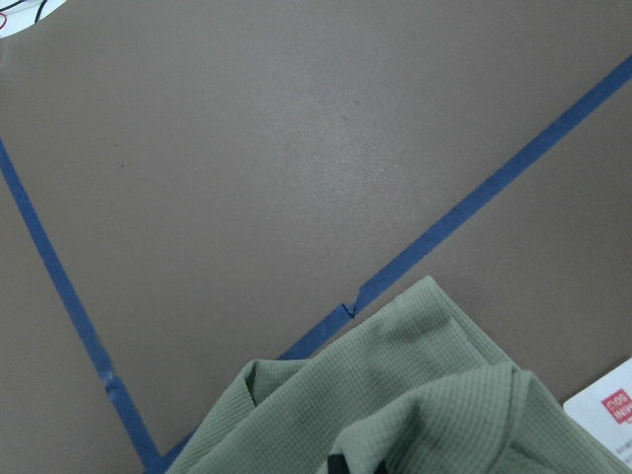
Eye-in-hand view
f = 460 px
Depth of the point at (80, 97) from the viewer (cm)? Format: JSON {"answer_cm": 36.2}
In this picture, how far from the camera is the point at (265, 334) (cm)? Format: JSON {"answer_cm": 24.2}
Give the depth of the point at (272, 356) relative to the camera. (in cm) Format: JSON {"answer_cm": 23.6}
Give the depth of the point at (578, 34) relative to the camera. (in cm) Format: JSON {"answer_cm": 27.3}
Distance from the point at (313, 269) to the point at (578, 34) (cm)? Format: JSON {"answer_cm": 21.3}
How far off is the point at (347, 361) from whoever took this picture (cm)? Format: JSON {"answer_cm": 22.0}
